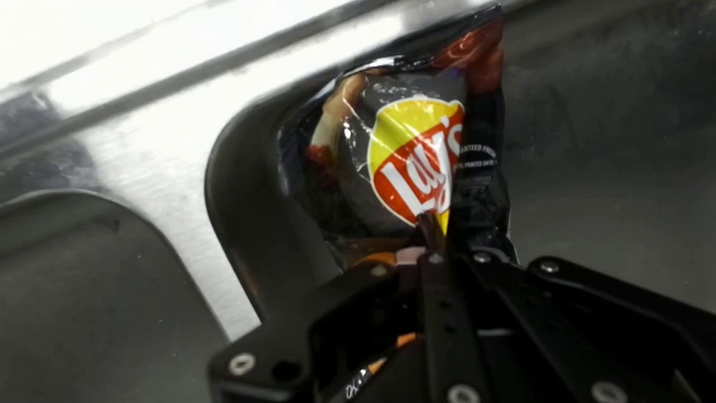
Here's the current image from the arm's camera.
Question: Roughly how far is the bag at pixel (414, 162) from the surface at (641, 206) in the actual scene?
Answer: 28.2 cm

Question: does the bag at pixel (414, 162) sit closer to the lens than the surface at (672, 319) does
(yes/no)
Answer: no

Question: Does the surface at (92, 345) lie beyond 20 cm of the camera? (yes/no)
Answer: yes

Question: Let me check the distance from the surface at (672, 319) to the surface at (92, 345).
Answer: 41.7 cm

